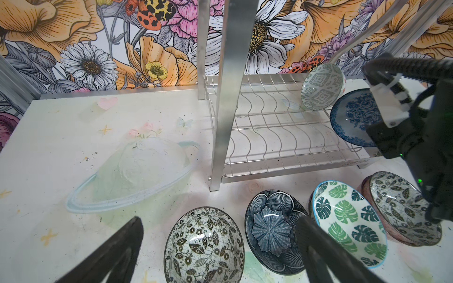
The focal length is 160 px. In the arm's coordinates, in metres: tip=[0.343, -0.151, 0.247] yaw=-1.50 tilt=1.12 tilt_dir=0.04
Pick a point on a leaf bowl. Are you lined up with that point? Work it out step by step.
Leaf bowl: at (343, 213)
Where the gripper would land if lowered straight down: (208, 254)
Error right in the image: about 0.258 m
Error up in the image: about 0.058 m
Image right, in the arm's axes = (cos(yaw), sin(yaw)) = (cos(-1.50), sin(-1.50)) = (0.071, -0.997)
Image up, in the arm's axes = (-sin(yaw), cos(yaw)) = (0.997, 0.071)
Move = error right * image right + error up * image up = 0.258 * (0.071, -0.997) + 0.058 * (0.997, 0.071) = (0.076, -0.253) m
New position = tip + move = (0.343, -0.151) + (0.076, -0.253) = (0.419, -0.404) m
Length of the move = sqrt(0.076^2 + (-0.253)^2) = 0.264 m
Lined up (within 0.02 m)? 0.264 >= 0.02, so no
